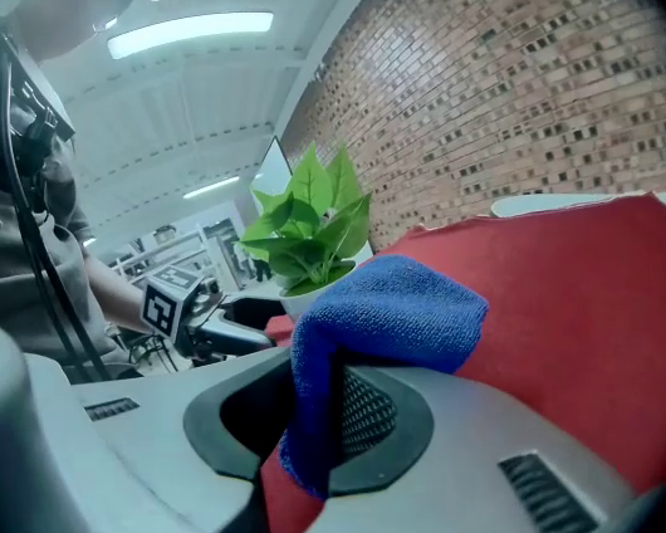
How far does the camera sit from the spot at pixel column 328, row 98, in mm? about 1700 millimeters
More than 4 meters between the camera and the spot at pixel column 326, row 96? no
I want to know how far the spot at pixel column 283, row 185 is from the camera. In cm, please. about 170.7 centimeters
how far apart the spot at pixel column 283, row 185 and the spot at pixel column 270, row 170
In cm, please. about 27.3 centimeters
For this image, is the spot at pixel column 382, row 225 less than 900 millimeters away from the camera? no
